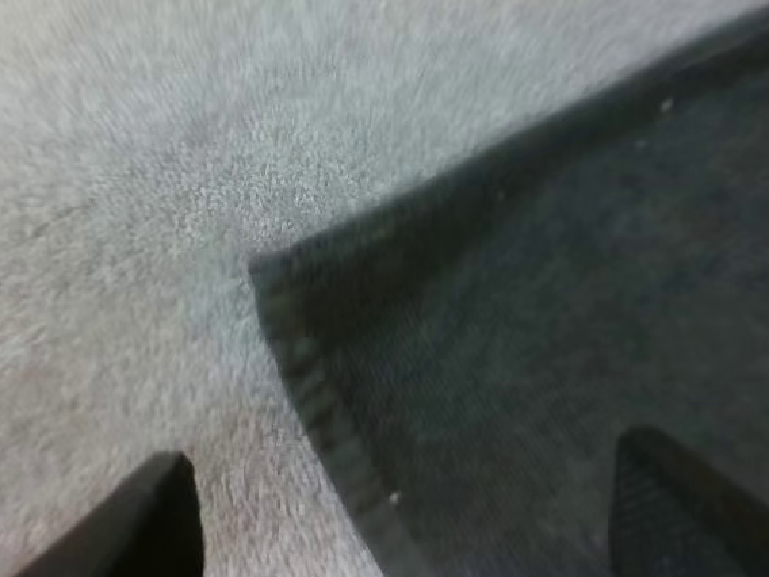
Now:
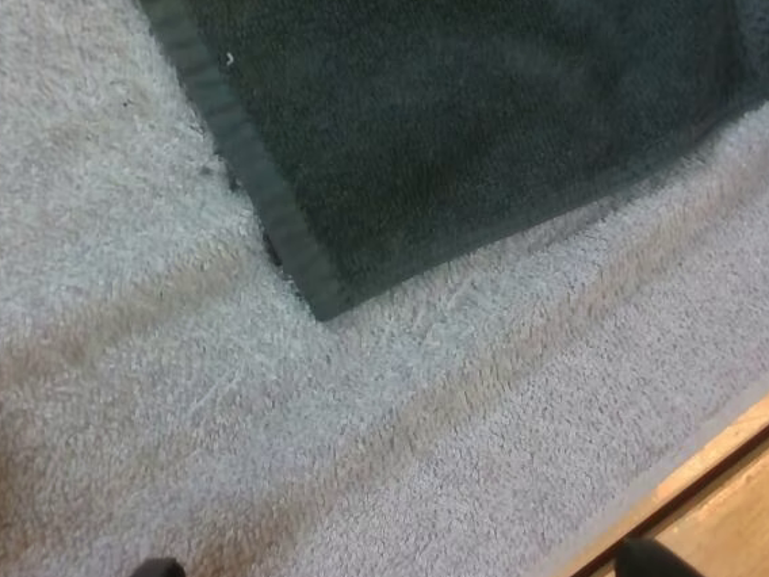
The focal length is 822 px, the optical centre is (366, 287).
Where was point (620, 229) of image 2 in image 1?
out of view
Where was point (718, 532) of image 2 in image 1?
out of view
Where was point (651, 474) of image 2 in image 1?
out of view
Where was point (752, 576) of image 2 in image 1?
out of view
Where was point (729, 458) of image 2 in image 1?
out of view
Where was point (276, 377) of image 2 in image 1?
out of view
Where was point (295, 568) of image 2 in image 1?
out of view
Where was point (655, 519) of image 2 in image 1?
out of view
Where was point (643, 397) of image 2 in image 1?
out of view
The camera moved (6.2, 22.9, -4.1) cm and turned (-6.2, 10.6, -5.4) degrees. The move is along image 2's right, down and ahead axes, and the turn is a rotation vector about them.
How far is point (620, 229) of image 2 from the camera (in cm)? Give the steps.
In image 1: out of view, so can't triangulate
Depth by eye ≈ 32.2 cm
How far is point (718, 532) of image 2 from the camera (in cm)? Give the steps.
In image 1: out of view, so can't triangulate
Depth by eye ≈ 31.4 cm
